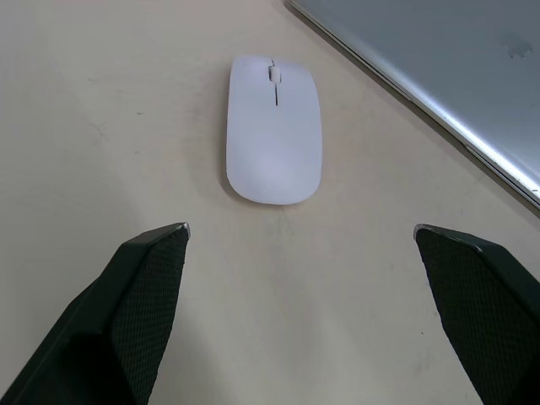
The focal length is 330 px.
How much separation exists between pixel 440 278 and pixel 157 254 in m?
0.07

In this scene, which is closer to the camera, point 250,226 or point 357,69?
point 250,226

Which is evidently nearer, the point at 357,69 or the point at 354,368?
the point at 354,368

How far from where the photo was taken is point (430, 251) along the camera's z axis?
9.2 centimetres

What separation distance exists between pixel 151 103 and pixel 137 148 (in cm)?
3.5

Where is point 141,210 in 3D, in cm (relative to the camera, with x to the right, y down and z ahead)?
(-6.4, 0.5, 16.5)

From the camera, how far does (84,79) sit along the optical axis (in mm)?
201

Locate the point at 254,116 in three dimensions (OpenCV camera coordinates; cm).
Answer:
(-1.0, -4.9, 19.3)

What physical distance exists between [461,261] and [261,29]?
23.2cm

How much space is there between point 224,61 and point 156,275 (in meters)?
0.19

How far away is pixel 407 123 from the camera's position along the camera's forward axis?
225mm

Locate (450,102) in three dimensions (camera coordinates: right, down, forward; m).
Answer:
(0.132, -0.072, 0.241)

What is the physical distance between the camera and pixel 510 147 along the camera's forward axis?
0.747 ft

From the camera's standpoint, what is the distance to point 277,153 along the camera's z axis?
7.21 inches

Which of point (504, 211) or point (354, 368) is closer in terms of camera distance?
point (354, 368)

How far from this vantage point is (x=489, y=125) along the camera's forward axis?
23.5 cm

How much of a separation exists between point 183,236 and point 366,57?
220mm

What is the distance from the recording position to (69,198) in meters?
0.16

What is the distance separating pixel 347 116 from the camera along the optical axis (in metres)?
0.22

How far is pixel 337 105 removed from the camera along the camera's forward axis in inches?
8.78

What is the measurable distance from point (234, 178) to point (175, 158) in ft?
0.12
